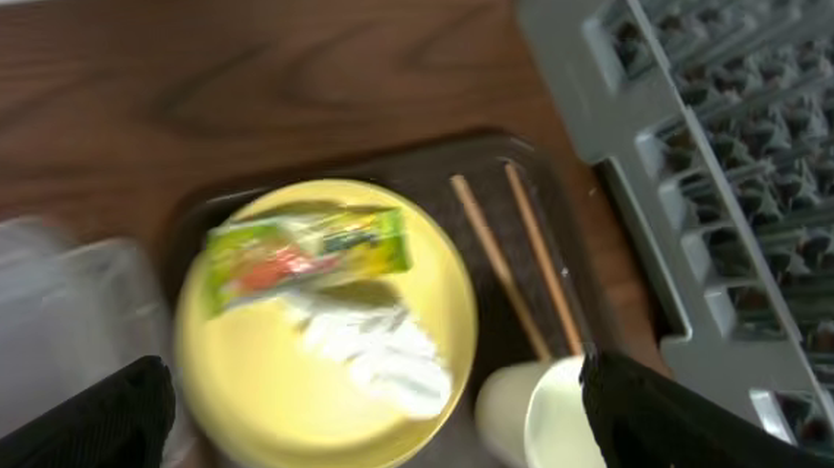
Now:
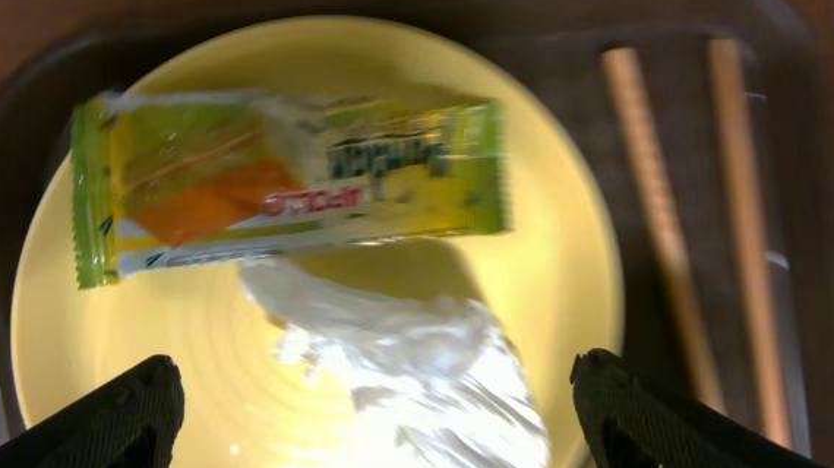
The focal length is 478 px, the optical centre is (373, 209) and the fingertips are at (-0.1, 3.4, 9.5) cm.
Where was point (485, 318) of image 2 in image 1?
[406, 310]
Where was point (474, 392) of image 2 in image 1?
[405, 347]
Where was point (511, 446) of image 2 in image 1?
[432, 379]
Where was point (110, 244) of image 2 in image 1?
[221, 295]
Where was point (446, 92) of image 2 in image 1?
[372, 207]
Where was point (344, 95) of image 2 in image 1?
[324, 214]
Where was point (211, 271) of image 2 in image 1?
[269, 303]
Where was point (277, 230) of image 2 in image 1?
[299, 280]
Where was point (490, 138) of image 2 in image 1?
[396, 226]
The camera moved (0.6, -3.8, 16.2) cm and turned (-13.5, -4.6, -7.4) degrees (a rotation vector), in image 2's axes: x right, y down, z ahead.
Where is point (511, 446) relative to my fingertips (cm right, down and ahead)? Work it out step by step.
Same point in image 1: (432, 379)
Lens distortion: small
Corrected for the turn = (432, 379) rotated by (13.5, 4.6, 7.4) degrees = (453, 270)
Disparity in y = 270 - 446 = -176 px
Pixels from centre = 270 - 209 = 61 px
Depth = (focal length * move down - pixels from centre * move ahead) / disparity = (478 * (-3.8) - 61 * 16.2) / (-176) = (-1816.4 - 988.2) / (-176) = -2804.6 / (-176) = 15.9 cm
Right of the camera = (x - centre x) * depth / focal length = (511 - 373) * 15.9 / 478 = 4.6 cm
Down from the camera = (y - centre y) * depth / focal length = (446 - 209) * 15.9 / 478 = 7.9 cm
From the fingertips = (right, down, depth) - fingertips = (4.6, 7.9, 15.9) - (-0.1, 3.4, 9.5) = (4.7, 4.5, 6.4) cm
Would closing now pinch that exact spot? no
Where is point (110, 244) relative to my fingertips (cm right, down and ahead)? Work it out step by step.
Same point in image 1: (221, 295)
Lens distortion: small
Corrected for the turn = (221, 295) rotated by (13.5, 4.6, 7.4) degrees = (261, 164)
Disparity in x = 261 - 110 = 151 px
Pixels from centre = 261 - 373 = -112 px
Depth = (focal length * move right - pixels from centre * move ahead) / disparity = (478 * 0.6 - (-112) * 16.2) / 151 = (286.8 - (-1814.4)) / 151 = 2101.2 / 151 = 13.9 cm
Right of the camera = (x - centre x) * depth / focal length = (110 - 373) * 13.9 / 478 = -7.6 cm
Down from the camera = (y - centre y) * depth / focal length = (244 - 209) * 13.9 / 478 = 1.0 cm
From the fingertips = (right, down, depth) - fingertips = (-7.6, 1.0, 13.9) - (-0.1, 3.4, 9.5) = (-7.5, -2.4, 4.4) cm
Would closing now pinch that exact spot? no
